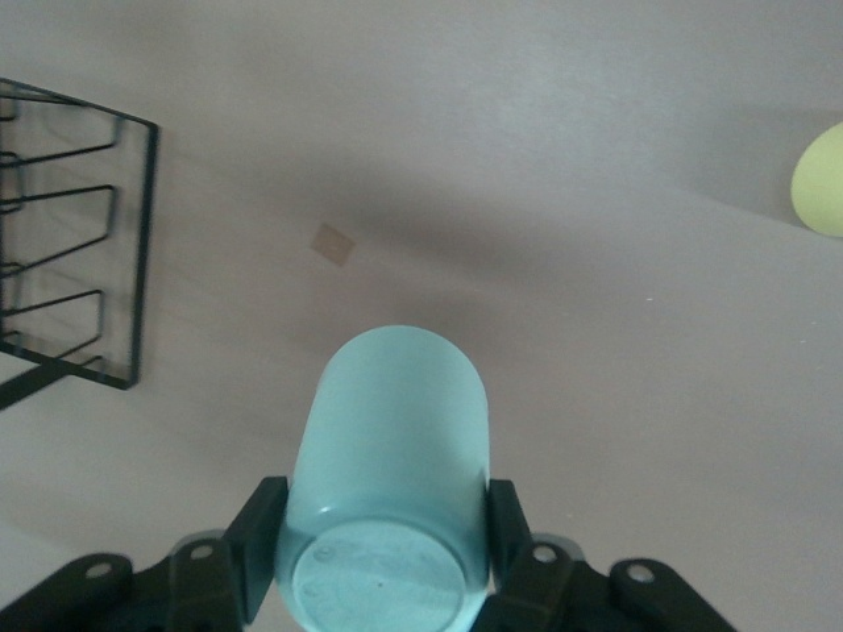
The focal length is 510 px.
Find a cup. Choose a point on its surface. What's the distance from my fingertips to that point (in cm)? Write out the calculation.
Where the fingertips would meet: pixel (391, 503), depth ≈ 16.4 cm
Cup: pixel (382, 539), depth ≈ 12.4 cm
Ahead = object depth - fingertip depth = 12.4 - 16.4 = -4.0 cm
Right of the fingertips ≈ 0.1 cm
Down from the fingertips ≈ -0.6 cm
Total distance = sqrt(ahead^2 + right^2 + down^2) = sqrt((-4.0)^2 + 0.1^2 + (-0.6)^2) = 4.0 cm
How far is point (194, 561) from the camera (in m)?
0.110
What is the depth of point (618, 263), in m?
0.366
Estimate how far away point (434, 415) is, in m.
0.156
